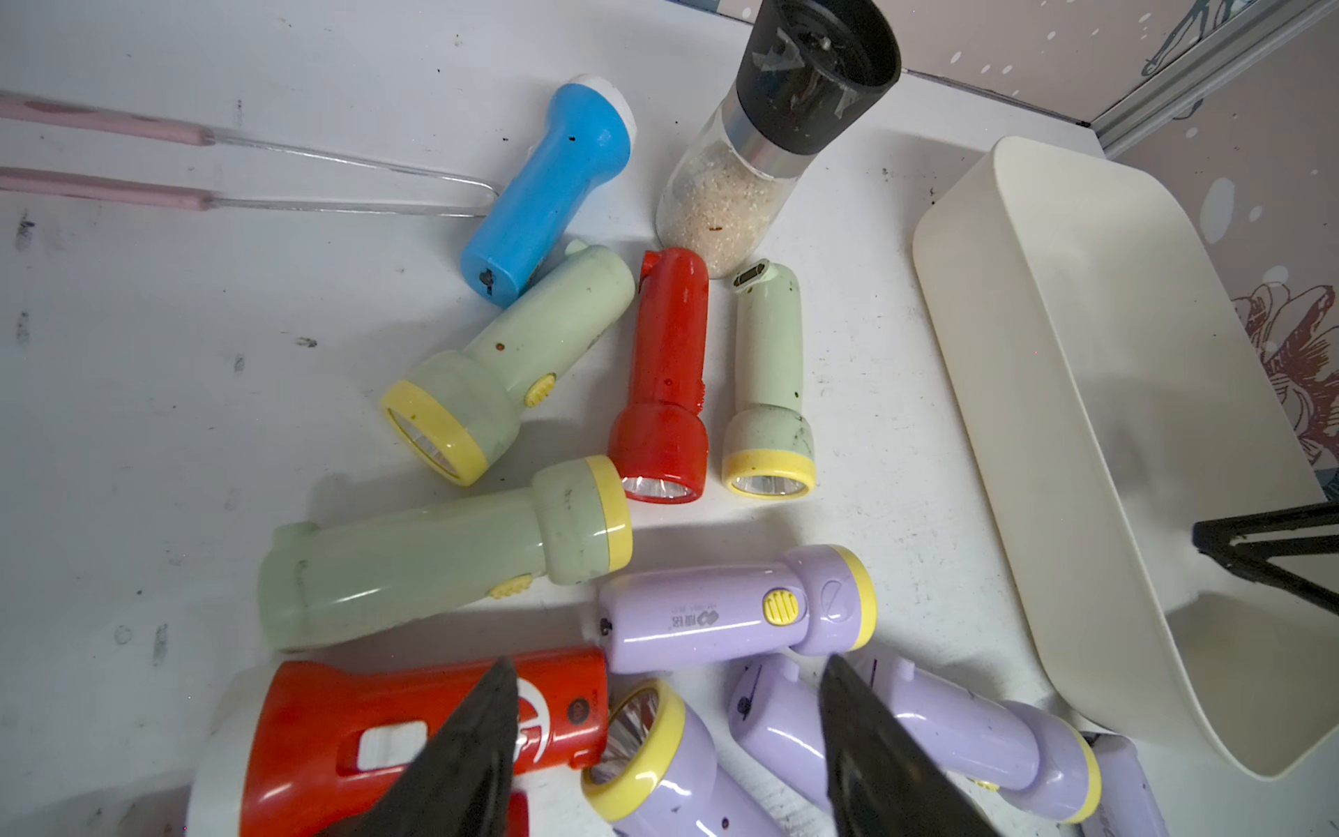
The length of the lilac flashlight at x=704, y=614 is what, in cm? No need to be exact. Best guess, 12 centimeters.
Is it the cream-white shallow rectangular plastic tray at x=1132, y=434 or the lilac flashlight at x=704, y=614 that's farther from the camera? I'd go with the cream-white shallow rectangular plastic tray.
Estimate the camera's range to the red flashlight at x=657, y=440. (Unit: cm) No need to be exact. Close to 20 centimeters.
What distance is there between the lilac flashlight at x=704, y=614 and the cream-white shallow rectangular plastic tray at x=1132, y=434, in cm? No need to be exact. roughly 45 centimeters
